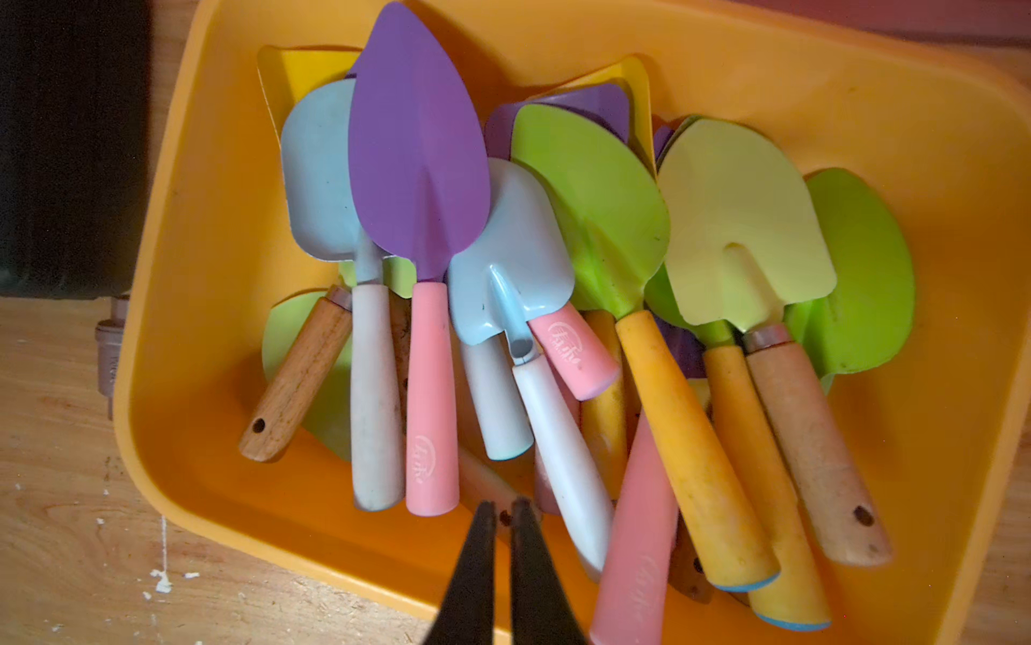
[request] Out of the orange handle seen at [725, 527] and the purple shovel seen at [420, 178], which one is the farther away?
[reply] the purple shovel
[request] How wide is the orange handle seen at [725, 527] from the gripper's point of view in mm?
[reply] 22 millimeters
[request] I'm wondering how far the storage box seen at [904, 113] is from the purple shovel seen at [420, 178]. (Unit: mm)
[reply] 201 millimeters
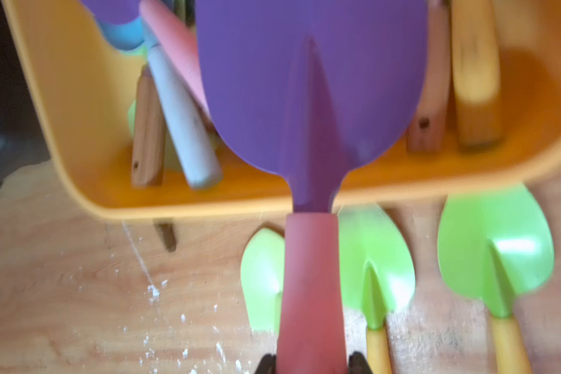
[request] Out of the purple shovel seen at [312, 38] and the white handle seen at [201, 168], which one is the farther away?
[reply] the white handle
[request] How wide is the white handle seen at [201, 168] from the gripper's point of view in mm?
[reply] 25 millimeters
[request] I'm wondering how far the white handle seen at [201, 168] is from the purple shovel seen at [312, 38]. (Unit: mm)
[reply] 143 millimeters
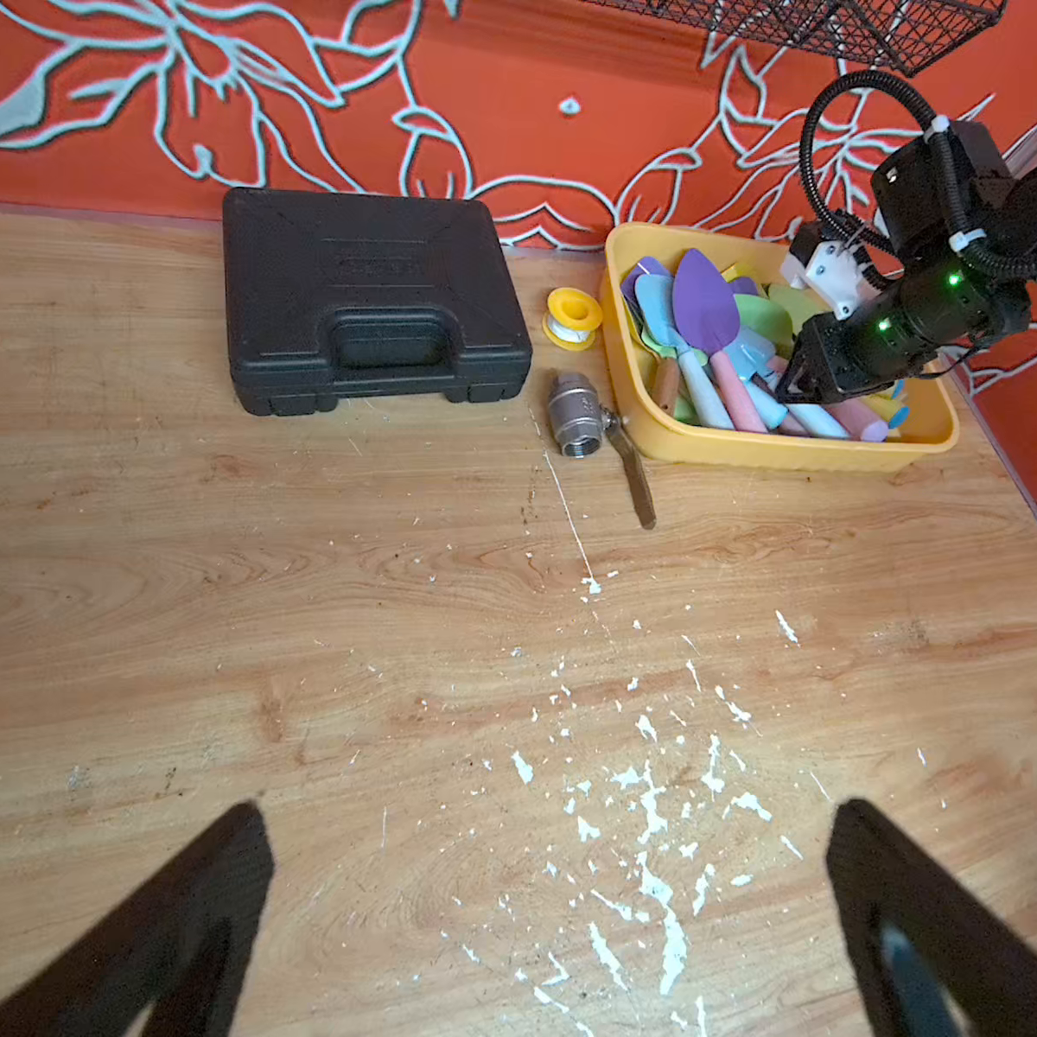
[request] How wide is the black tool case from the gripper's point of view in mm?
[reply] 228 millimeters
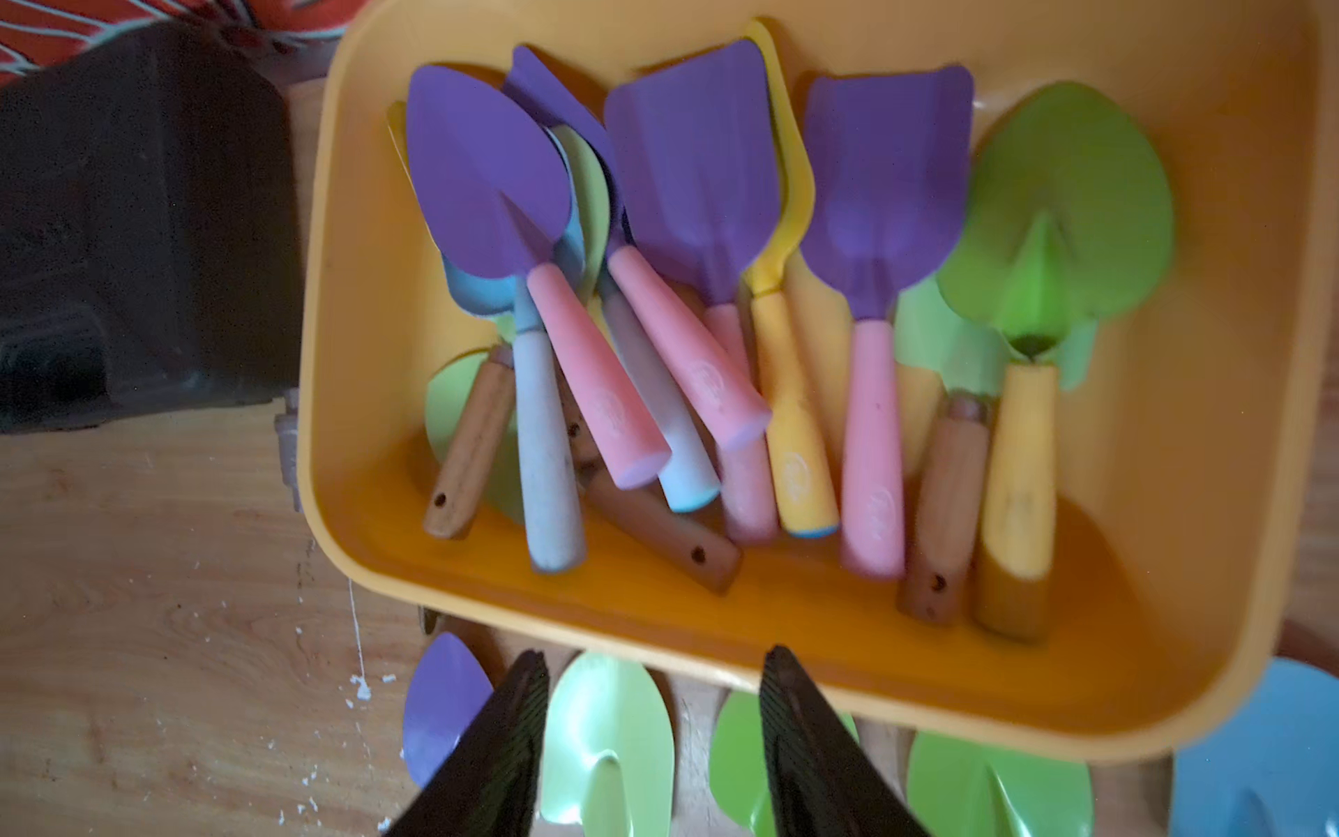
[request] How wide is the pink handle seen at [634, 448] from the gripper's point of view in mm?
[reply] 23 millimeters
